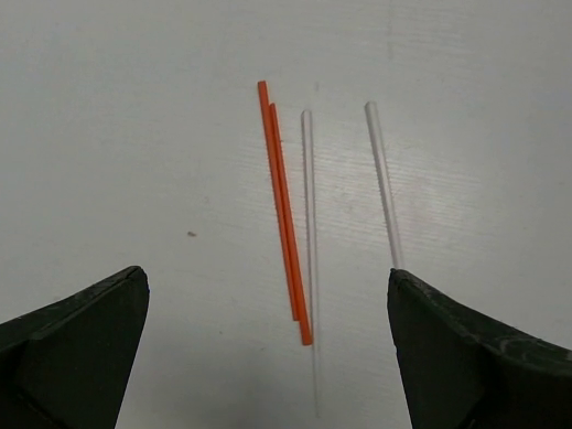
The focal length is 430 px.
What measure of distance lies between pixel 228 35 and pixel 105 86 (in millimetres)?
111

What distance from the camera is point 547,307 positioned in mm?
314

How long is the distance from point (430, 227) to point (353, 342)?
0.10 meters

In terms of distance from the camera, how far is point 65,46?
366 mm

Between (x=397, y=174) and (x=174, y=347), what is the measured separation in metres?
0.22

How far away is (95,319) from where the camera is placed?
0.11 meters

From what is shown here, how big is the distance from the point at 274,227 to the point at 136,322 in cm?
20.3

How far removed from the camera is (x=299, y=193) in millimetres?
337

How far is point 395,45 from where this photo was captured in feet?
1.14

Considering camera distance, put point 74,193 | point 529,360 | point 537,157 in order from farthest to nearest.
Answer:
point 74,193 > point 537,157 > point 529,360

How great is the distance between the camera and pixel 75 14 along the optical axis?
0.37 m

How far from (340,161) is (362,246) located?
6.8 centimetres

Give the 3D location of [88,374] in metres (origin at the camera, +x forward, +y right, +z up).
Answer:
(0.103, -0.048, -0.039)

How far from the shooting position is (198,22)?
0.36 metres

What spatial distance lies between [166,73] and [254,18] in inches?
3.32

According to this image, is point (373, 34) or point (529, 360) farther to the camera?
point (373, 34)

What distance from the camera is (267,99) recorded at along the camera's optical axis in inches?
13.61

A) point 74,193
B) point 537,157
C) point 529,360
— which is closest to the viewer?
point 529,360

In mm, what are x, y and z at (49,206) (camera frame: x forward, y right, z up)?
(350, -194, 6)

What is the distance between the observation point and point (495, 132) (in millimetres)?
333

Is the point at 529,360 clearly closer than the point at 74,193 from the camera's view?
Yes

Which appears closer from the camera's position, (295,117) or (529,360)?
(529,360)

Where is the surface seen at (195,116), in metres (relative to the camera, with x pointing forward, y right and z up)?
(0.350, -0.073, 0.079)
